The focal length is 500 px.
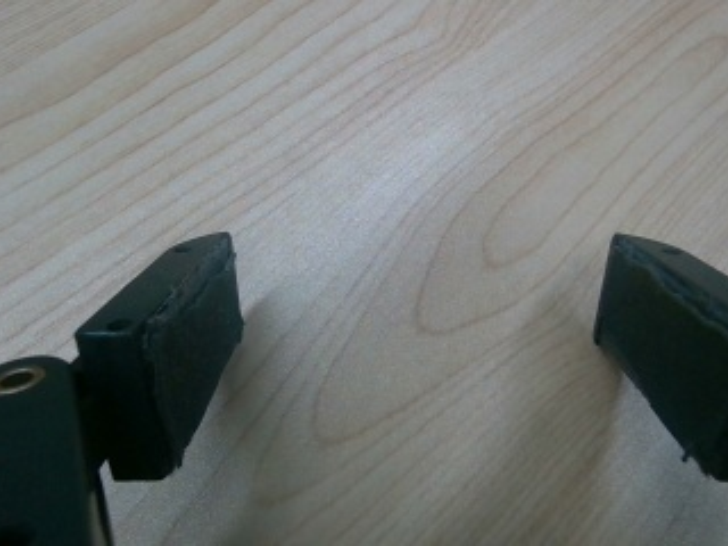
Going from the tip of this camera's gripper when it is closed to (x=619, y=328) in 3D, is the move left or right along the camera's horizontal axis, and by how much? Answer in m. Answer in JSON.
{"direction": "right", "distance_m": 0.032}

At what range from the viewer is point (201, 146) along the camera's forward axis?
126 millimetres

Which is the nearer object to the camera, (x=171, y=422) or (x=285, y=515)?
(x=171, y=422)

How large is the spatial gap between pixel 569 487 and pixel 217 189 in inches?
3.91

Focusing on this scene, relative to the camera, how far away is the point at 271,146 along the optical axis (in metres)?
0.125

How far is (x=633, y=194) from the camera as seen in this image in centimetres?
11.6

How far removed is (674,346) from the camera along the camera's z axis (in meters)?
0.072

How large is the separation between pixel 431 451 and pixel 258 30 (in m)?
0.124

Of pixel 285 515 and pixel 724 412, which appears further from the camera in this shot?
pixel 285 515

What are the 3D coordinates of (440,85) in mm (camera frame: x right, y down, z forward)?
(21, -51, 133)

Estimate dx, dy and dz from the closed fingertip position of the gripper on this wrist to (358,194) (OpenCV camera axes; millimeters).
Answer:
(-15, -21, 7)

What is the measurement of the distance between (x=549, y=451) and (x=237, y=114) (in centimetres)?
10.8

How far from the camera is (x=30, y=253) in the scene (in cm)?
11.4

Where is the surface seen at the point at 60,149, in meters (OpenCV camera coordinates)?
(-0.076, -0.031, 0.126)

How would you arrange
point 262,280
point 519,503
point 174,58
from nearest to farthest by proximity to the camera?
point 519,503 < point 262,280 < point 174,58

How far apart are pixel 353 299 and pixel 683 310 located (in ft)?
0.200

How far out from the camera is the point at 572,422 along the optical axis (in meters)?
0.094

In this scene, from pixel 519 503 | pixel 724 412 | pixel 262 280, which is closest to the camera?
pixel 724 412

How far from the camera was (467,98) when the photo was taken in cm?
13.1

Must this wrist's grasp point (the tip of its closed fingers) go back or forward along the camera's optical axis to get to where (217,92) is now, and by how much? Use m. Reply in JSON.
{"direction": "forward", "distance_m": 0.023}

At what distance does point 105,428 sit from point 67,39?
0.424 ft

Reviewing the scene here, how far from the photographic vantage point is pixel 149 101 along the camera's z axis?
5.23 inches

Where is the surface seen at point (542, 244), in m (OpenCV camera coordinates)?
(0.041, -0.006, 0.111)

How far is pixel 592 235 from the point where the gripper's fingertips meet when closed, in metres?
0.040

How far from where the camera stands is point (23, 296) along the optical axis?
109 millimetres

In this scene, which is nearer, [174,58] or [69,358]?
[69,358]

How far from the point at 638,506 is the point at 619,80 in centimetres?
10.8
